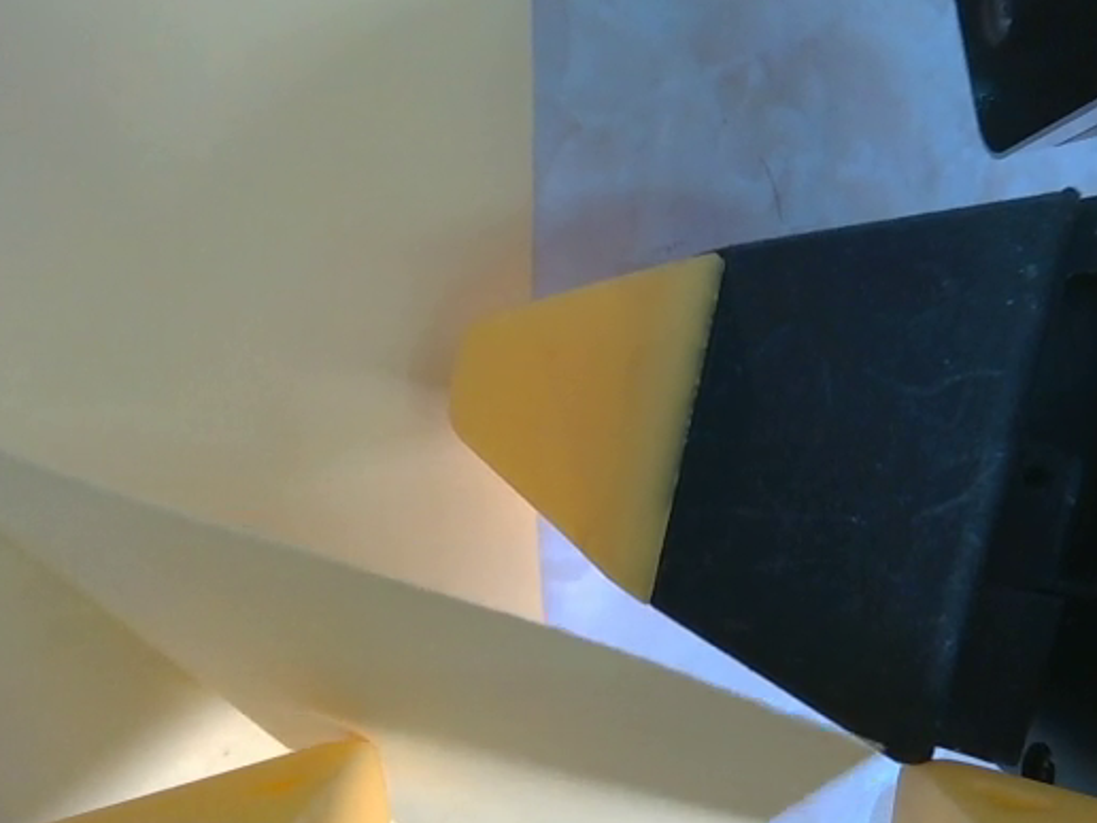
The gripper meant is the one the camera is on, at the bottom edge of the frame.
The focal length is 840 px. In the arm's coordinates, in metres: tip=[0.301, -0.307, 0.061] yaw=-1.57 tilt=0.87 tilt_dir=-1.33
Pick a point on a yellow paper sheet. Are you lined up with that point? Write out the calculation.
Yellow paper sheet: pixel (251, 179)
Where the gripper would land if it went straight down: (408, 660)
Error right in the picture ≈ -0.016 m
Error up in the picture ≈ 0.066 m
Picture right, in the arm's axes = (cos(yaw), sin(yaw)) = (cos(-1.57), sin(-1.57)) = (0.001, -1.000)
Picture up, in the arm's axes = (-sin(yaw), cos(yaw)) = (1.000, 0.001)
Move = error right * picture right + error up * picture up = -0.016 * (0.001, -1.000) + 0.066 * (1.000, 0.001) = (0.066, 0.016) m
New position = tip + move = (0.301, -0.307) + (0.066, 0.016) = (0.367, -0.291) m
Distance to move = sqrt(0.066^2 + 0.016^2) = 0.068 m
Lined up (within 0.02 m)? 0.068 >= 0.02, so no
